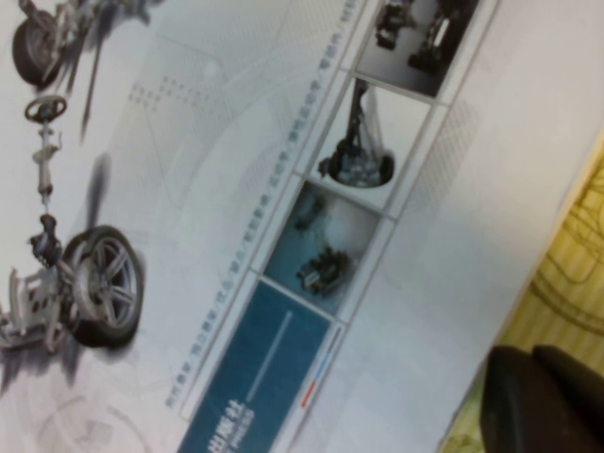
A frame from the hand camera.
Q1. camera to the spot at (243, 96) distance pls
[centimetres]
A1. 15.7

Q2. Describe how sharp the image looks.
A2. The image is soft and blurry, so the small printed text is hard to read.

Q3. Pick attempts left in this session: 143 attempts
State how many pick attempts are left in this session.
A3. There are 143 pick attempts left in this session.

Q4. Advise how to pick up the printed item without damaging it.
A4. Grip it gently by an edge and keep it supported so that it doesn't bend or crease.

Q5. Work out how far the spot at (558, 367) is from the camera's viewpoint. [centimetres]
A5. 10.5

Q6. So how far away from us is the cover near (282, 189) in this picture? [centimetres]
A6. 14.9

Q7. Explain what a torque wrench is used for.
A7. A torque wrench is used to tighten a bolt or nut to a specific torque.

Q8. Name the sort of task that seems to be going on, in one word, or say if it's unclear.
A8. Unclear

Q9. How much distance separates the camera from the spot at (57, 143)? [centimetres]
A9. 18.3

